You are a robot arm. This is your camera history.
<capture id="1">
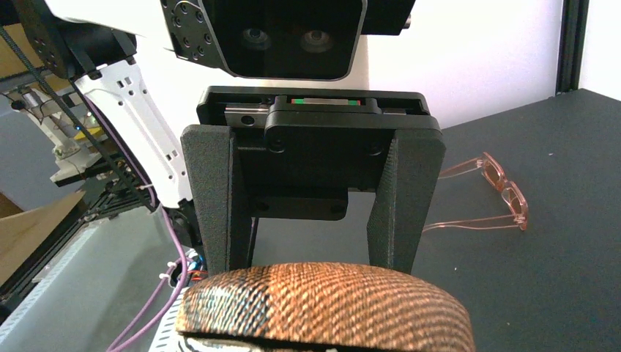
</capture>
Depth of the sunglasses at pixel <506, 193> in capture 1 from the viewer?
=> ~0.442 meters
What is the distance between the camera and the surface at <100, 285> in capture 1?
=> ~0.599 meters
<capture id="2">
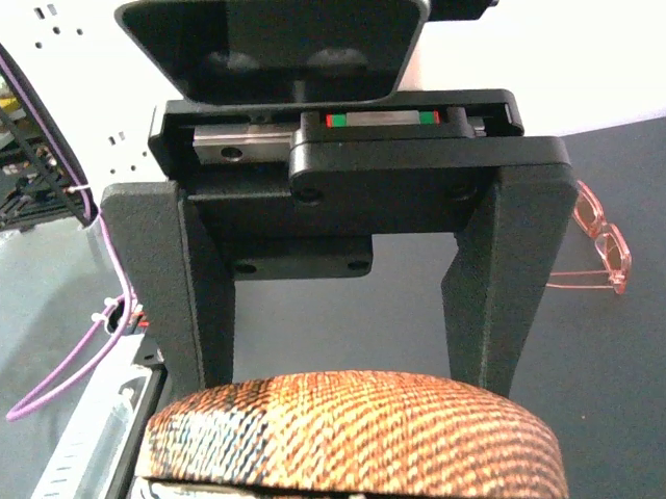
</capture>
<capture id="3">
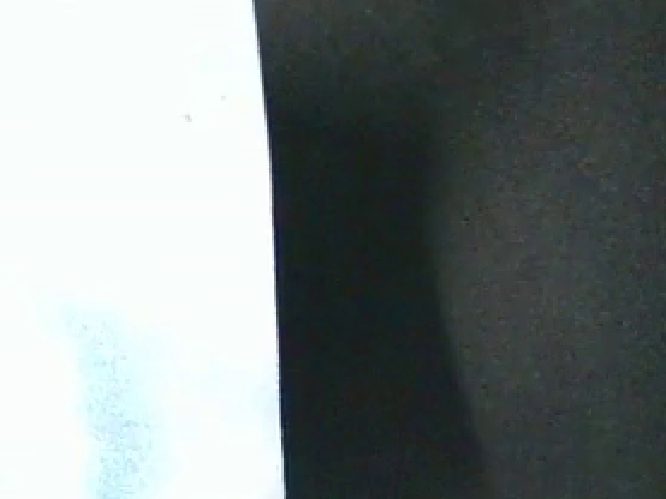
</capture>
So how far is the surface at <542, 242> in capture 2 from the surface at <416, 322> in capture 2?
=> ~0.342 meters
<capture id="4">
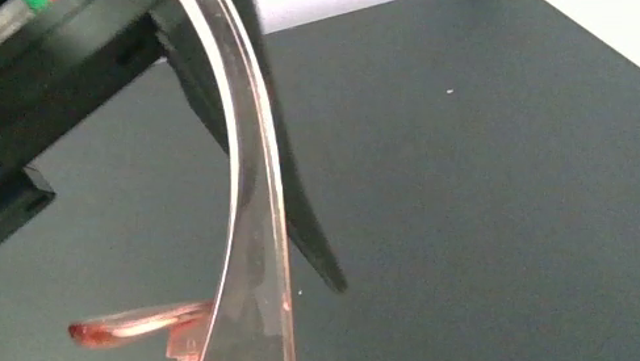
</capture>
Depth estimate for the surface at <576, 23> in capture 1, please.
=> ~0.626 meters
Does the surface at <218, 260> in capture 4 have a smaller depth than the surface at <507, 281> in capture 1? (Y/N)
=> N
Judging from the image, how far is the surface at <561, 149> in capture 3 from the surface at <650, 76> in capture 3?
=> ~0.019 meters
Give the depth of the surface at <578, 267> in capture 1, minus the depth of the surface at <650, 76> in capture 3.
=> 0.175 meters
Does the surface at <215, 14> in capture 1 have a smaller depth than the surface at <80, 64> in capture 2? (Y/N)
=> Y
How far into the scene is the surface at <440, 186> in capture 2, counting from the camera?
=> ~0.105 meters
